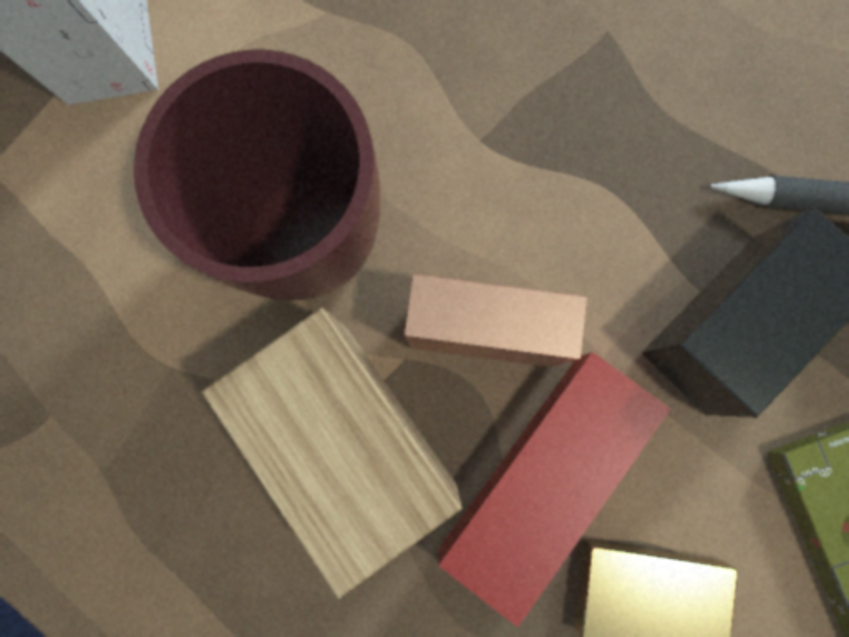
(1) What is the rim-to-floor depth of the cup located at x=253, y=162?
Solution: Around 8.7 centimetres.
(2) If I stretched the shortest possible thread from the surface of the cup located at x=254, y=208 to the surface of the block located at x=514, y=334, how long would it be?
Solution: Around 2.0 centimetres.
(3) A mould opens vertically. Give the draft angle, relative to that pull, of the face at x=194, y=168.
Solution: Around 3 deg.
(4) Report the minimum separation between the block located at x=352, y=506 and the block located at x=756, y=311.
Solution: Around 9.7 centimetres.
